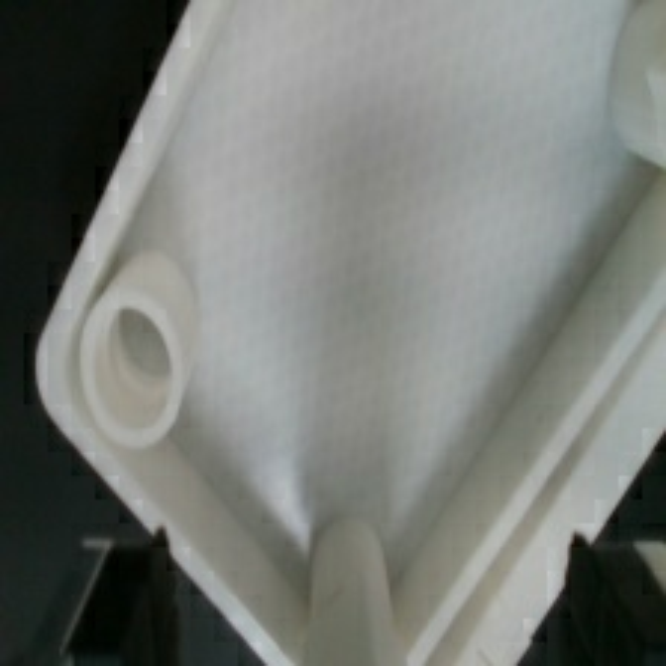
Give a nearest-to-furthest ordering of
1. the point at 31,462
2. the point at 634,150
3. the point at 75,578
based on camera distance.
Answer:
the point at 75,578 < the point at 634,150 < the point at 31,462

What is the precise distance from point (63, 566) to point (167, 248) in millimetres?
96

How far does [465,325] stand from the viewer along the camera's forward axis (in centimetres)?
18.7

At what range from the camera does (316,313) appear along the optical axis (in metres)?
0.18

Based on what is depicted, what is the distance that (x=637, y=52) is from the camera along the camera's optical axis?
15.8 cm

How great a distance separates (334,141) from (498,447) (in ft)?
0.32

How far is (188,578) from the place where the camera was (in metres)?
0.21

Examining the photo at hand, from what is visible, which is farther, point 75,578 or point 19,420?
point 19,420

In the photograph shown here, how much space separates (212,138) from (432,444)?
11.1 cm

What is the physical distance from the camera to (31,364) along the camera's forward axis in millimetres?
182

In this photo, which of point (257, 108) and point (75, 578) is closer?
point (75, 578)

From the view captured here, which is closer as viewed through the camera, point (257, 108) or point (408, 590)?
point (257, 108)

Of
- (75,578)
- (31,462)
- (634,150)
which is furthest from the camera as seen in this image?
(31,462)

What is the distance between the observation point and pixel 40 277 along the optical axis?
0.18m

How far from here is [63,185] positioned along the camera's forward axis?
0.556 ft

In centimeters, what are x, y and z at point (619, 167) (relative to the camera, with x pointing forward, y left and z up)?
(17.7, -10.6, 3.4)

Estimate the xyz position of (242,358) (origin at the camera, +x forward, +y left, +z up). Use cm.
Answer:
(18.5, 3.8, -0.7)

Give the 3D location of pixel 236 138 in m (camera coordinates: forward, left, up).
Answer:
(0.168, 0.036, 0.038)

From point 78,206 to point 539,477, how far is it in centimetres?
17.8

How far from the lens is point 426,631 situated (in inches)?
7.42

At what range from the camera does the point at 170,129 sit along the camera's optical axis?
0.513 ft

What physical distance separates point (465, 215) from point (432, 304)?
0.075 ft
